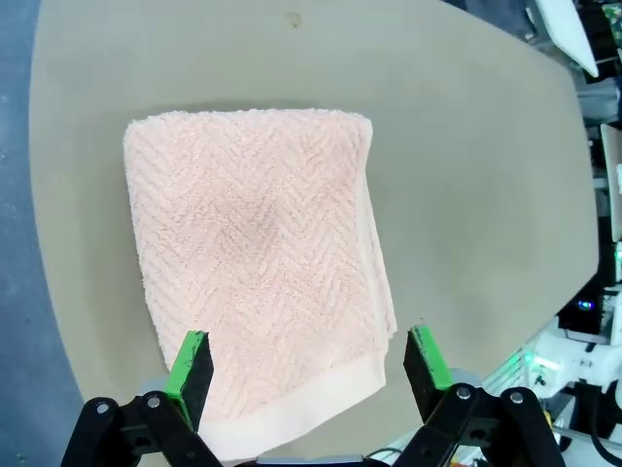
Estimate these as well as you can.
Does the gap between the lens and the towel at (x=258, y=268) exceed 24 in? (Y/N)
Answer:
N
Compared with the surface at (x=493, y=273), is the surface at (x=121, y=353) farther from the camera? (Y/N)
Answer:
N
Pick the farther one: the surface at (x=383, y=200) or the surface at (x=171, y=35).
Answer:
the surface at (x=383, y=200)
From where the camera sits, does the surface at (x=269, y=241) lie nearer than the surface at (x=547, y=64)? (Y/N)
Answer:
Y
